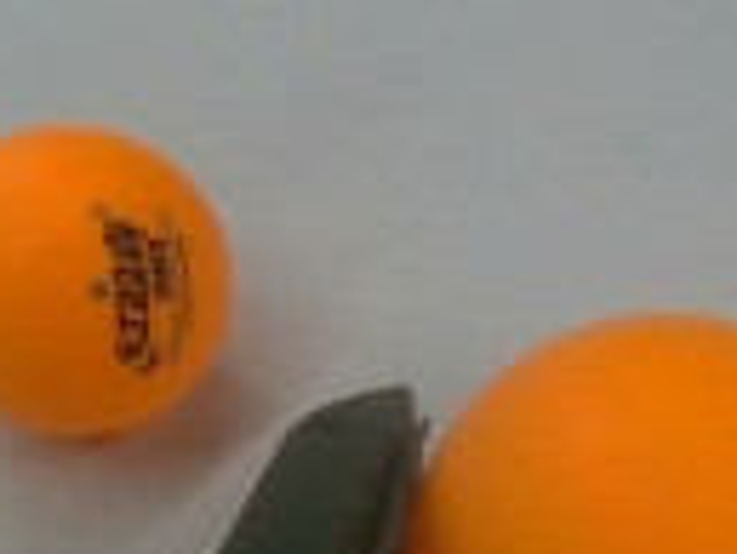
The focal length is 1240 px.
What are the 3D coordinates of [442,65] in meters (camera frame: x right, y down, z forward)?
(0.014, -0.038, 0.230)

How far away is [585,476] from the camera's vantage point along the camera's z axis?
7.0 centimetres

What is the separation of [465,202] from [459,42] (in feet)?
0.128

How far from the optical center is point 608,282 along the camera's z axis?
0.200 m

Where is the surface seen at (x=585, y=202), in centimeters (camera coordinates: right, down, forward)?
(3.7, -1.3, 21.1)

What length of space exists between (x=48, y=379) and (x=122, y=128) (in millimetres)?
72

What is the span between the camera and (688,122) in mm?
224

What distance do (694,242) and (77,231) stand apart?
10.3cm

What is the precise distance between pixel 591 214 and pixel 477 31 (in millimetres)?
48

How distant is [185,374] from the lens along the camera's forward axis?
16.4cm

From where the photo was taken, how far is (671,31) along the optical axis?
0.239m

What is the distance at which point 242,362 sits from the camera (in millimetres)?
188

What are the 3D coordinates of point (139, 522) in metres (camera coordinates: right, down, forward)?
(-0.030, 0.033, 0.171)

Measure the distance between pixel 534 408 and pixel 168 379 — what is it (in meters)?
0.092

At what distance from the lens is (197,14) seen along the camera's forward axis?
0.236m

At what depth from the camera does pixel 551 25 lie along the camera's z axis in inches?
9.39

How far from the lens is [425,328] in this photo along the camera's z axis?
0.633 feet
